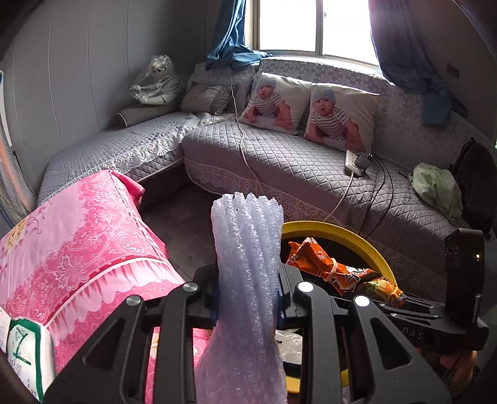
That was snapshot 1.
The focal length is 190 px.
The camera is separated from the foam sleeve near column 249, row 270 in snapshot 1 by 76 millimeters.
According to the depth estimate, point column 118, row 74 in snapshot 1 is 1161 millimeters from the camera.
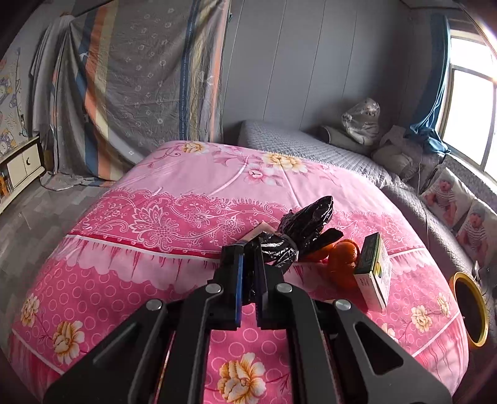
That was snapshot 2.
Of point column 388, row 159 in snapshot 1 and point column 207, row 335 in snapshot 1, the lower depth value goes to point column 207, row 335 in snapshot 1.
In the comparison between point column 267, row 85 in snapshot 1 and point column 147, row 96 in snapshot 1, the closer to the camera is point column 267, row 85 in snapshot 1.
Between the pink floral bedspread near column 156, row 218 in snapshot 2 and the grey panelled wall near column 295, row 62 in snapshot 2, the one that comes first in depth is the pink floral bedspread.
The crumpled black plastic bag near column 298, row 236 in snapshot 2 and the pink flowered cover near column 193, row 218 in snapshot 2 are 168 millimeters apart.
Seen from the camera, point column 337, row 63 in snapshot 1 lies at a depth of 1008 millimeters.
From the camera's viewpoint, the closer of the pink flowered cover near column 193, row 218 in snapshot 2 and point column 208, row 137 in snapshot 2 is the pink flowered cover near column 193, row 218 in snapshot 2.
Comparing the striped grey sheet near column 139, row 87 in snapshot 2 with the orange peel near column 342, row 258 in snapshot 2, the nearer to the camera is the orange peel.
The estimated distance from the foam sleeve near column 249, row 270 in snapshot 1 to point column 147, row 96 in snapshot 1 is 1803 millimeters.
